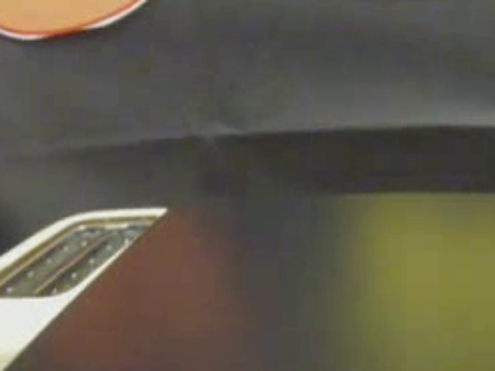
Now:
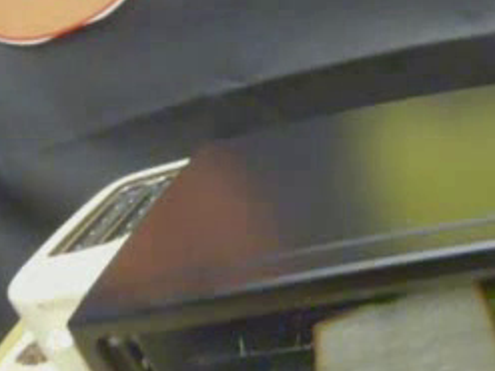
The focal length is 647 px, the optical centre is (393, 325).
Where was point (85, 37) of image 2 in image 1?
[81, 42]
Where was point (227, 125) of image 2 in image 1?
[211, 177]
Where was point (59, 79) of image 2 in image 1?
[42, 83]
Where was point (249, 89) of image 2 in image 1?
[243, 137]
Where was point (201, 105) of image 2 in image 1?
[187, 145]
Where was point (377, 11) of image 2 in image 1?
[405, 77]
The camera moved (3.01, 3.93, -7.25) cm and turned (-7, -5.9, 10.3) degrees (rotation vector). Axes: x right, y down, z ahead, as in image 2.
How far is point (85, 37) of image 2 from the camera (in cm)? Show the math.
In image 1: (81, 42)
Lens distortion: too large to triangulate
Depth ≈ 62.0 cm
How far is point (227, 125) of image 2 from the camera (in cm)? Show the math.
In image 1: (211, 177)
Lens distortion: too large to triangulate
Depth ≈ 67.9 cm
